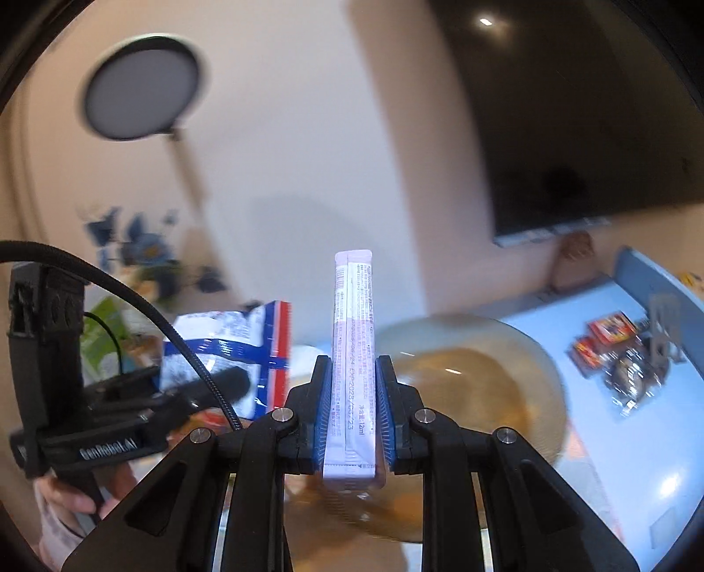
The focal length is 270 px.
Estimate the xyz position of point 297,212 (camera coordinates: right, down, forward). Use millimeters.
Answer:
(-78, -121, 381)

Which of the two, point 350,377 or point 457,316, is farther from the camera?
point 457,316

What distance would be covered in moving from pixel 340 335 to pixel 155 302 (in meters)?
0.430

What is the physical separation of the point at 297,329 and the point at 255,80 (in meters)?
0.428

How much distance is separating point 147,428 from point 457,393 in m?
0.311

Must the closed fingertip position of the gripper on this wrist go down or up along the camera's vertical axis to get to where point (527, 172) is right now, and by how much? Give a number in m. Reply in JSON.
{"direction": "up", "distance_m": 0.174}

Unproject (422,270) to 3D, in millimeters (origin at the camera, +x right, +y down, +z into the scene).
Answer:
(114, -37, 418)

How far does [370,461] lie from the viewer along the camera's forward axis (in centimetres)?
8.4

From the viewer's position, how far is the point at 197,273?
0.421 metres

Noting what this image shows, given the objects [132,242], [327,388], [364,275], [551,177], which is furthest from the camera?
[132,242]

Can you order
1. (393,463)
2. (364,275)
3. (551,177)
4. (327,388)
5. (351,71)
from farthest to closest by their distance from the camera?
(351,71)
(551,177)
(364,275)
(327,388)
(393,463)

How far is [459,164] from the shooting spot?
328mm

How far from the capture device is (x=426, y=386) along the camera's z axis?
1.032 ft

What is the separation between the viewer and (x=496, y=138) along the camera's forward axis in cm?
22.2

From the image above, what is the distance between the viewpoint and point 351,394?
103 mm

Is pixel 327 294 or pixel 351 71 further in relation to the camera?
pixel 327 294

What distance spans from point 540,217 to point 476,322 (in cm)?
19.9

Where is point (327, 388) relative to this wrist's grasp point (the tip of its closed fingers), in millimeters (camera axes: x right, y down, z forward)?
(-10, 0, -28)

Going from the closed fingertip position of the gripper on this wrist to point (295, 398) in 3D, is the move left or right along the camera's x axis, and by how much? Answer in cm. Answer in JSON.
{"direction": "left", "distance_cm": 2.1}

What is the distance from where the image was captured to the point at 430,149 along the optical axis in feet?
1.057

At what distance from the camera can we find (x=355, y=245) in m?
0.403

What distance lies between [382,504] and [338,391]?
0.197 meters

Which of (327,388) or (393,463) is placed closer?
(393,463)

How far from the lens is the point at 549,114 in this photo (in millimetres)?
192

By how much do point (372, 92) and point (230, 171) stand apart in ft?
0.772

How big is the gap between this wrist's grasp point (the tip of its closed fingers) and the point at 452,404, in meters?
0.216

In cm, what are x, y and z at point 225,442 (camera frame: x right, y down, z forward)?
(-4.0, 4.7, 6.9)
